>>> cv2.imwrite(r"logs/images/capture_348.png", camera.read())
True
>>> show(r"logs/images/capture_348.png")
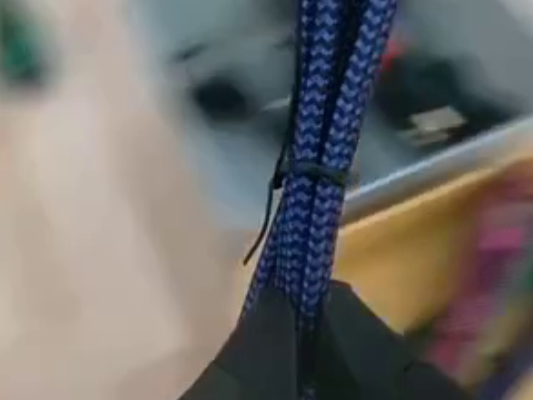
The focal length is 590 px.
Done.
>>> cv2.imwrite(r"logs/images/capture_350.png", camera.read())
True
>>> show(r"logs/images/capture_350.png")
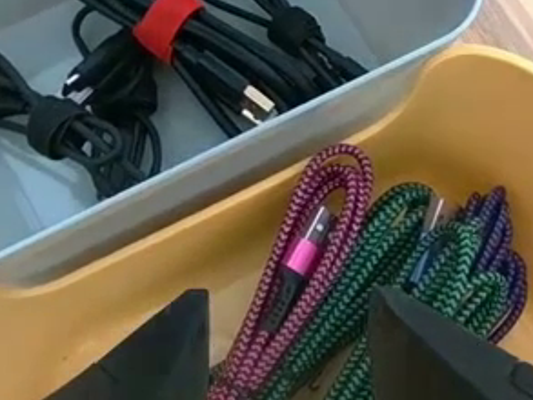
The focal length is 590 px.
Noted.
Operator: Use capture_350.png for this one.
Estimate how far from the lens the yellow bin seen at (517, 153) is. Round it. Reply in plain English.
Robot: 8in from the camera.
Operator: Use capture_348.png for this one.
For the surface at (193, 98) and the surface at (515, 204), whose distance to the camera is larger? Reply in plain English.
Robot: The surface at (193, 98) is more distant.
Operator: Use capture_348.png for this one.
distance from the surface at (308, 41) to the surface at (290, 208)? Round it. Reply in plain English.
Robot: ~1in
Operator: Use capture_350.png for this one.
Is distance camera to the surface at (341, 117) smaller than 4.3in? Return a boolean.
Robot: false
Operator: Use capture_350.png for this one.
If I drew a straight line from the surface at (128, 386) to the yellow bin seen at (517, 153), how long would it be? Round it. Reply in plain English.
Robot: roughly 6in
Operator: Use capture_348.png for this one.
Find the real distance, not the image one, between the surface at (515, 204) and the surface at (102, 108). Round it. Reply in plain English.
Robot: About 8in, straight-line.
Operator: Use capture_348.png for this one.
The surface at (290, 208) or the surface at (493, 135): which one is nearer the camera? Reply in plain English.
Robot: The surface at (290, 208) is closest.
